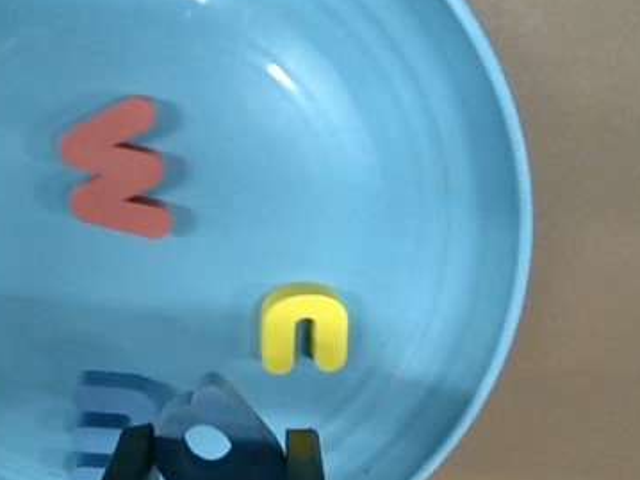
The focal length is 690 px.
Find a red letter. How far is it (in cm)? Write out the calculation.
Position in the image: (118, 193)
Edge pixels: (104, 109), (124, 232)
Size in pixels = √((124 − 104)² + (232 − 109)²) = 125 px
Actual size ≈ 3.1 cm
Depth = focal length × actual size ÷ size in pixels = 690 × 3.1 ÷ 125 = 17.1 cm
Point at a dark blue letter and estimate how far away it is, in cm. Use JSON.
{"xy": [232, 454], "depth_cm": 14.8}
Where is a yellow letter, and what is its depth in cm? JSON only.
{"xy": [305, 300], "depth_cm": 18.4}
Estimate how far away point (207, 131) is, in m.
0.176
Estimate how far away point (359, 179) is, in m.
0.181
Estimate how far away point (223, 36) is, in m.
0.169
